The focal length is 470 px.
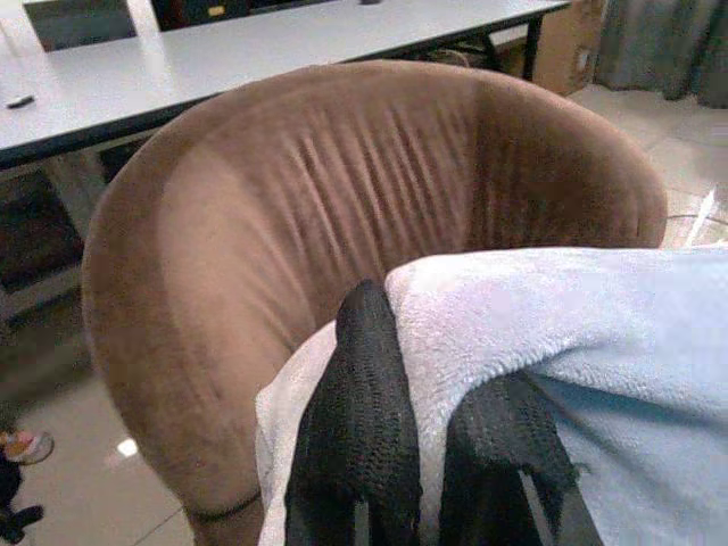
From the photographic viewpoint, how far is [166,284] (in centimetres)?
48.1

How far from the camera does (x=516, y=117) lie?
76.5cm

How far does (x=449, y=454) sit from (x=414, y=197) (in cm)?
73.4

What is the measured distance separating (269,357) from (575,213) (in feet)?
1.74

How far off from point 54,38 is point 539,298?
1.46 m

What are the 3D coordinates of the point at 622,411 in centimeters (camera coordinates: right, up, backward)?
(4.6, -2.4, -8.3)

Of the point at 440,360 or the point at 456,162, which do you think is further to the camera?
the point at 456,162

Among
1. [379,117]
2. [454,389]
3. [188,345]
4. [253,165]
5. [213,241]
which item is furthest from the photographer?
[379,117]

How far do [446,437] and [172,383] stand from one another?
0.44 meters

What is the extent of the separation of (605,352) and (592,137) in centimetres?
76.1

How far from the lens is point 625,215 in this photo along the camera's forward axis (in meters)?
0.72

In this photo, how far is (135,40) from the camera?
1.15m

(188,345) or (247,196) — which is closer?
(188,345)

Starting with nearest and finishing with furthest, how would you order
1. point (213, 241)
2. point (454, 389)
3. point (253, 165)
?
point (454, 389)
point (213, 241)
point (253, 165)

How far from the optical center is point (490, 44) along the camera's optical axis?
127.2 cm

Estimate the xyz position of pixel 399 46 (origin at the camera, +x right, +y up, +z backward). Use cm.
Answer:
(6.6, 45.2, -91.7)

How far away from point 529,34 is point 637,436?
139.3 centimetres

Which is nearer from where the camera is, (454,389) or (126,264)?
(454,389)

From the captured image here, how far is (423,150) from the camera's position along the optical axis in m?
0.77

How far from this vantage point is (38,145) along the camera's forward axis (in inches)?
23.95

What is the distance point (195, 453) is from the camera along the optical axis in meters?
0.46

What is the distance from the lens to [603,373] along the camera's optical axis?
7.8cm

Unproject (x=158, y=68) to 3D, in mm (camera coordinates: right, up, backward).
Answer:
(-398, 396, -889)
